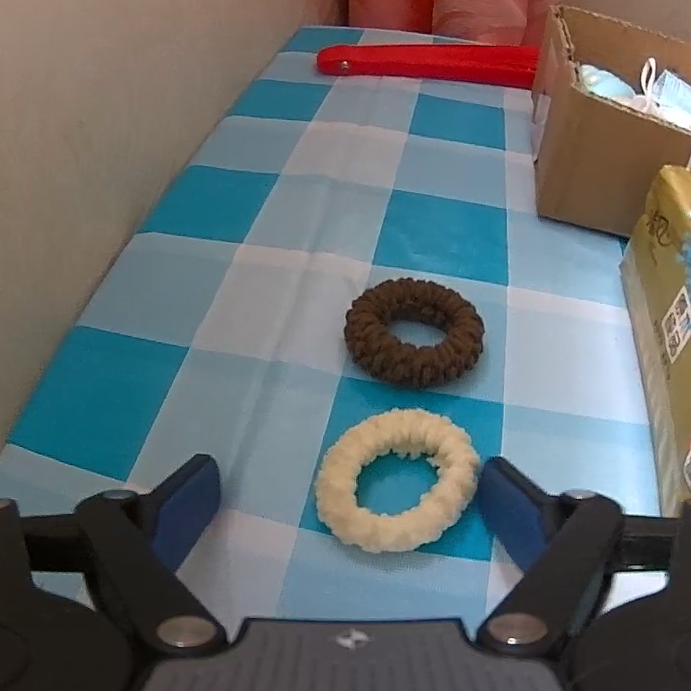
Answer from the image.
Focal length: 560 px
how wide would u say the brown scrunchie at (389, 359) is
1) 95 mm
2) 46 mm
2) 46 mm
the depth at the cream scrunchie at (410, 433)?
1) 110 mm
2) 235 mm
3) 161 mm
3) 161 mm
